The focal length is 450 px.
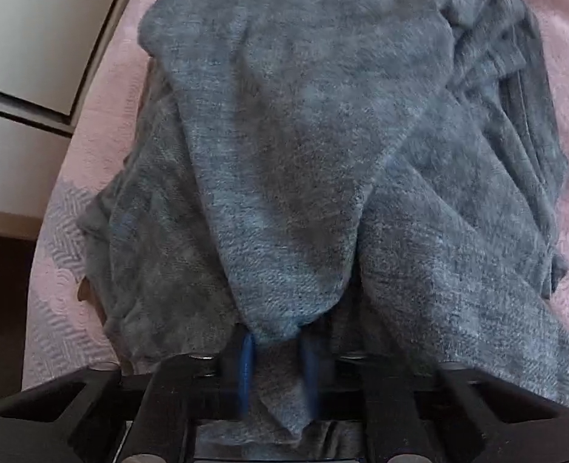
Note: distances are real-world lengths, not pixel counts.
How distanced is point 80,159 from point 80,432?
342 millimetres

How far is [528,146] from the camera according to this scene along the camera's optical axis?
177 millimetres

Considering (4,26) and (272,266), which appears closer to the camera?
(272,266)

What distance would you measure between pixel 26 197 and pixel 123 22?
37.19 inches

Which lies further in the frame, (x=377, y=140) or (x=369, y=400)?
(x=377, y=140)

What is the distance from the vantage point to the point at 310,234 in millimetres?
155

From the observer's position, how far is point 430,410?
0.262ft

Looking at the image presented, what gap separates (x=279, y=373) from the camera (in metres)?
0.152

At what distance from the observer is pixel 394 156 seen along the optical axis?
0.148 meters

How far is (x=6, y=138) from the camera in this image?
1.026 metres

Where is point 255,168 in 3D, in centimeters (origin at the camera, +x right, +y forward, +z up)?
(-1.1, 17.3, 2.4)

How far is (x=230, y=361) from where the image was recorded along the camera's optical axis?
9.9 centimetres

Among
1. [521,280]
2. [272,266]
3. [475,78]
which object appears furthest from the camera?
[475,78]

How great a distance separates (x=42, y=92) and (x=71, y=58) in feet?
0.434

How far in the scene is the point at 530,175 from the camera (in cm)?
16.5

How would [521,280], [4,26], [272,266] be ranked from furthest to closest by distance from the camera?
[4,26] → [272,266] → [521,280]

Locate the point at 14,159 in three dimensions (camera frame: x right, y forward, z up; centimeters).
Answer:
(-73.8, 106.5, 19.4)

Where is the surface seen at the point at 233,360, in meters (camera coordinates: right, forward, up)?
(-0.011, 0.099, -0.029)

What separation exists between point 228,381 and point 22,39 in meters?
1.254

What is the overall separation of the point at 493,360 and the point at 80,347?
11.41 inches

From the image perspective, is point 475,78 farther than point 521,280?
Yes

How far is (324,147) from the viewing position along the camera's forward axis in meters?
0.153

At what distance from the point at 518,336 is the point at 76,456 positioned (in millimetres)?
127
